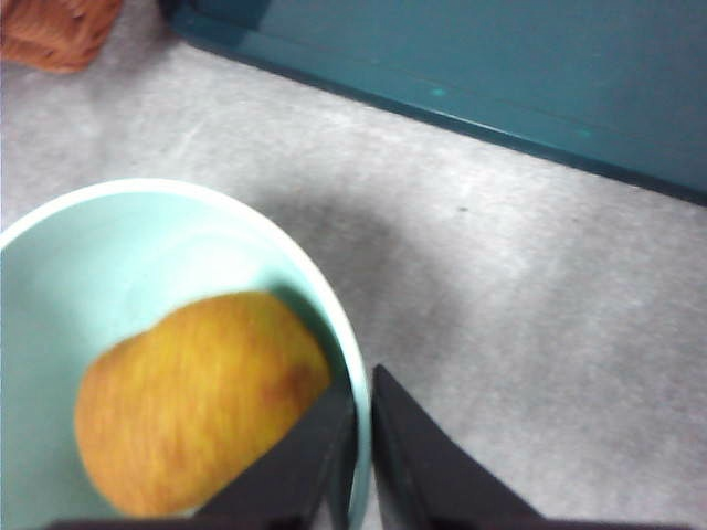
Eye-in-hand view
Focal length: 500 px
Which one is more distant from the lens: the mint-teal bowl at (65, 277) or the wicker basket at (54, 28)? The wicker basket
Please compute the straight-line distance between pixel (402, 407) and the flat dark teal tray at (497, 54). 12.9 cm
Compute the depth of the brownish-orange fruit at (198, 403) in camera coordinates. 11.2 cm
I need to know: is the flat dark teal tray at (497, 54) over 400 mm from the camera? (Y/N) N
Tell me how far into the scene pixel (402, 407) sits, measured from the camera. 9.7 cm
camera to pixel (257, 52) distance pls 19.2 cm
